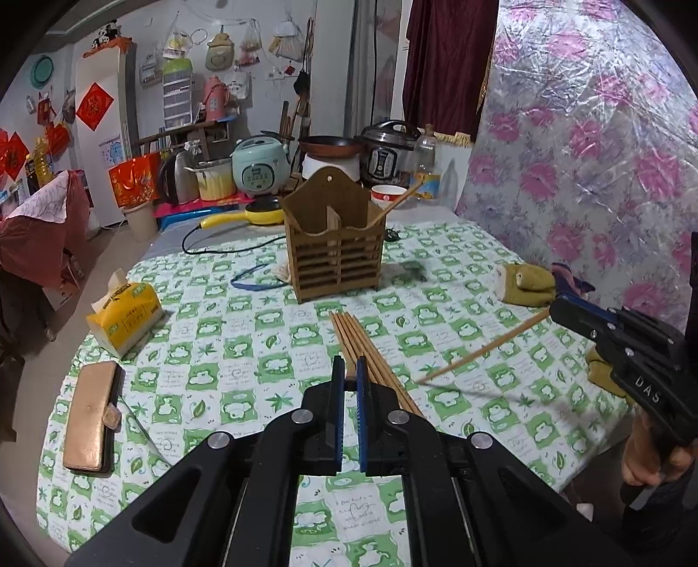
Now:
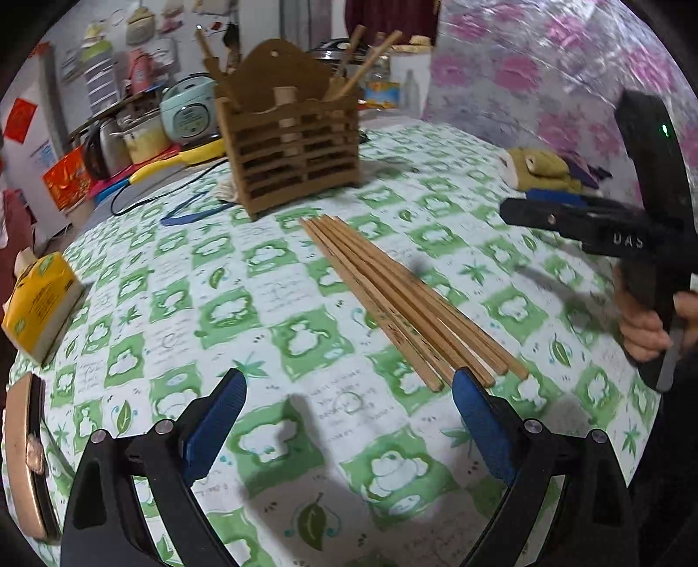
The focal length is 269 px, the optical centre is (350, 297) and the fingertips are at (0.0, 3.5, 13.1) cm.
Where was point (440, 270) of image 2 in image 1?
[407, 366]
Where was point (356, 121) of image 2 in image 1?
[381, 240]
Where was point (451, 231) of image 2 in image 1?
[427, 338]
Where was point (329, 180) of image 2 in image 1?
[356, 283]
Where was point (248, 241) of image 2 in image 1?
[294, 320]
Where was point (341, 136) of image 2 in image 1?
[370, 254]
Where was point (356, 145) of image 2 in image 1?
[379, 259]
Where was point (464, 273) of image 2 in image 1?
[423, 370]
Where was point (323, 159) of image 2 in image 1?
[353, 269]
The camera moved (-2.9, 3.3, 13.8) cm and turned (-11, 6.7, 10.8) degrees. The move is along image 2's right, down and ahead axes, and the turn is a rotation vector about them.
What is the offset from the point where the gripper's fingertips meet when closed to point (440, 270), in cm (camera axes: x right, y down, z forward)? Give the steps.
In image 1: (407, 366)
Lens distortion: small
Corrected for the turn = (407, 366) rotated by (11, -6.7, -10.8) degrees = (380, 304)
Disparity in x = 380 − 440 = -60 px
Pixels from centre = 380 − 350 = 30 px
Depth = (focal length × move right − pixels from centre × move ahead) ÷ disparity = (269 × (-2.9) − 30 × 13.8) ÷ (-60) = (-780.1 − 414) ÷ (-60) = -1194.1 ÷ (-60) = 19.9 cm
Right of the camera ≈ 6.9 cm
Down from the camera ≈ -2.0 cm
Offset = (right, down, depth) − fingertips = (6.9, -2.0, 19.9) − (0.0, 3.5, 13.1) = (6.9, -5.5, 6.8) cm
Between the fingers? no
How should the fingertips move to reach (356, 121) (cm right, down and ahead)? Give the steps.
In image 1: (381, 240)
Lens distortion: too large to triangulate
Depth ≈ 25.4 cm
Right of the camera ≈ 0.6 cm
Down from the camera ≈ -19.6 cm
Offset = (right, down, depth) − fingertips = (0.6, -19.6, 25.4) − (0.0, 3.5, 13.1) = (0.6, -23.1, 12.3) cm
Between the fingers? no
